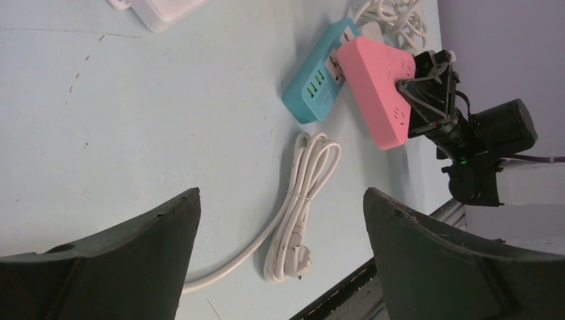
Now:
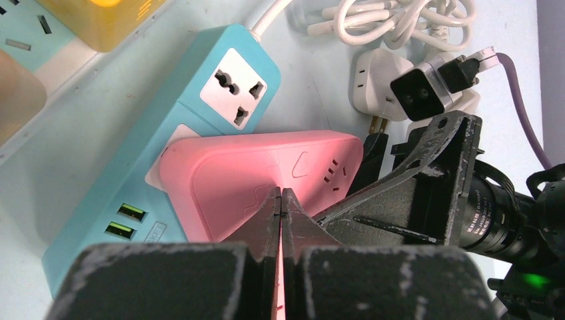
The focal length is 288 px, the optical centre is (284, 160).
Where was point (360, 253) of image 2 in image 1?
on the gripper
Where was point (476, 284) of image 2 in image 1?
on the gripper
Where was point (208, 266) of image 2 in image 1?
on the gripper
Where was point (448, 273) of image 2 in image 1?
on the gripper
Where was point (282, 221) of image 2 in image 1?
on the gripper
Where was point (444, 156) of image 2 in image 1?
moved
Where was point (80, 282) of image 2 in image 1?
on the gripper
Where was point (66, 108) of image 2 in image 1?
out of view
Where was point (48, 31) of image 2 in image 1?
out of view
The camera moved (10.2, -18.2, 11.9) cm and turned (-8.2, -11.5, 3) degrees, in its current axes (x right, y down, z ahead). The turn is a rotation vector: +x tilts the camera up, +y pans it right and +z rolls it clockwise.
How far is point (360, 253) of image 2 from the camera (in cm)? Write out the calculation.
Same point in image 1: it moves with the camera, so can't triangulate
Estimated depth ≈ 3.4 cm
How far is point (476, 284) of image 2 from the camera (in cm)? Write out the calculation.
Same point in image 1: it moves with the camera, so can't triangulate
Estimated depth ≈ 3.1 cm
